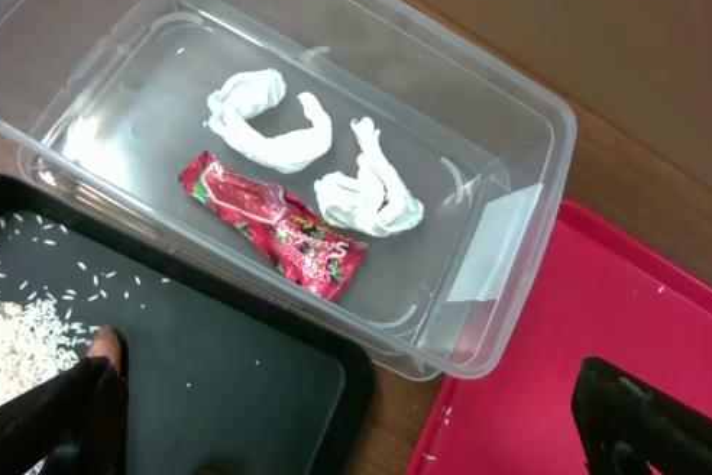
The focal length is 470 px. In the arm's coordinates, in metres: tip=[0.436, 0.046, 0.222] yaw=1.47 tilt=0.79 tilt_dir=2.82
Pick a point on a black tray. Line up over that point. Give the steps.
Black tray: pixel (253, 383)
Going straight down, the gripper lands at: (268, 370)
Gap right in the image ~ -0.009 m
Gap up in the image ~ -0.008 m
Image right, in the arm's axes = (cos(yaw), sin(yaw)) = (cos(1.47), sin(1.47)) = (0.101, 0.995)
Image up, in the arm's axes = (-sin(yaw), cos(yaw)) = (-0.995, 0.101)
Move = gap right * image right + gap up * image up = -0.009 * (0.101, 0.995) + (-0.008) * (-0.995, 0.101) = (0.007, -0.010) m
New position = tip + move = (0.436, 0.046) + (0.007, -0.010) = (0.443, 0.036) m
Length of the move = sqrt(0.007**2 + (-0.010)**2) = 0.012 m
Lined up before the move (within 0.02 m)? 0.012 < 0.02, so yes
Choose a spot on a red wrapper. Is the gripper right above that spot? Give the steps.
Red wrapper: pixel (317, 257)
Going straight down, the gripper lands at: (268, 370)
Gap right in the image ~ 0.028 m
Gap up in the image ~ 0.075 m
Image right, in the arm's axes = (cos(yaw), sin(yaw)) = (cos(1.47), sin(1.47)) = (0.101, 0.995)
Image up, in the arm's axes = (-sin(yaw), cos(yaw)) = (-0.995, 0.101)
Move = gap right * image right + gap up * image up = 0.028 * (0.101, 0.995) + 0.075 * (-0.995, 0.101) = (-0.072, 0.035) m
New position = tip + move = (0.436, 0.046) + (-0.072, 0.035) = (0.364, 0.081) m
Length of the move = sqrt((-0.072)**2 + 0.035**2) = 0.080 m
Lined up (within 0.02 m)? 0.080 >= 0.02, so no
